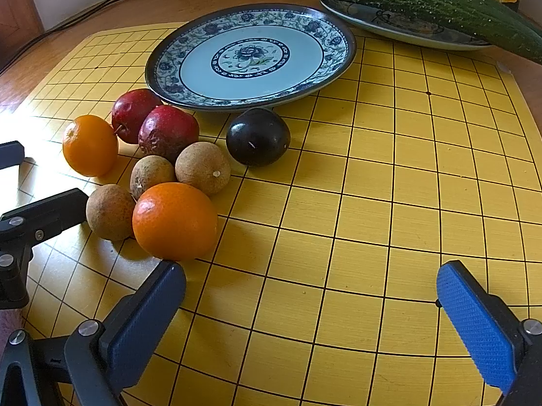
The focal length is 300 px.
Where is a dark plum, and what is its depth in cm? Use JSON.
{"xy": [258, 136], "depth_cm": 13.0}
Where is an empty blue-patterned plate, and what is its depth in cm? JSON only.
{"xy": [250, 57], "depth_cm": 20.0}
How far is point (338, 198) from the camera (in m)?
0.137
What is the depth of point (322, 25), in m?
0.220
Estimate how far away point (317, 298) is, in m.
0.110
